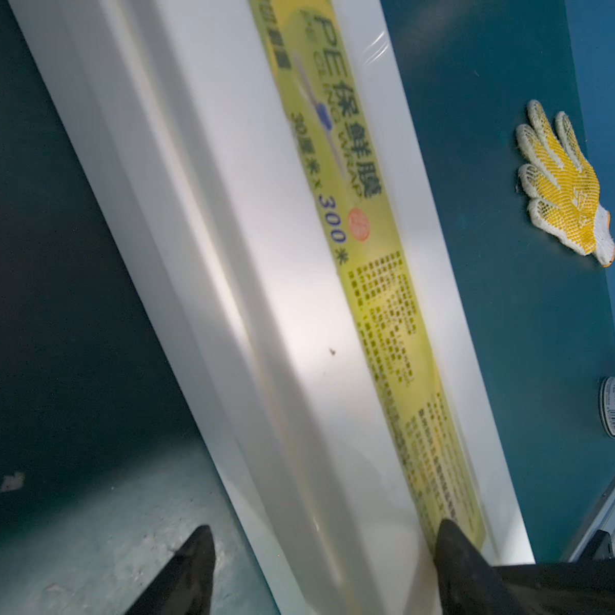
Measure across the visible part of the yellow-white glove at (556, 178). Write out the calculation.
True size ≈ 16.5 cm
Edges: (530, 100), (582, 254)
Size in pixels = √((582 − 530)² + (254 − 100)²) = 163 px
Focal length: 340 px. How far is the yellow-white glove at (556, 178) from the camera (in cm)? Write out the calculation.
Distance from the camera = focal length × true size ÷ size in pixels = 340 × 16.5 ÷ 163 = 34.4 cm
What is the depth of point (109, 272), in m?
0.136
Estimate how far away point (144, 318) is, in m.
0.142
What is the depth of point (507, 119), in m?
0.328
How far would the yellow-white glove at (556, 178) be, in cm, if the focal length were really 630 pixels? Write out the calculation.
Distance from the camera = focal length × true size ÷ size in pixels = 630 × 16.5 ÷ 163 = 63.8 cm
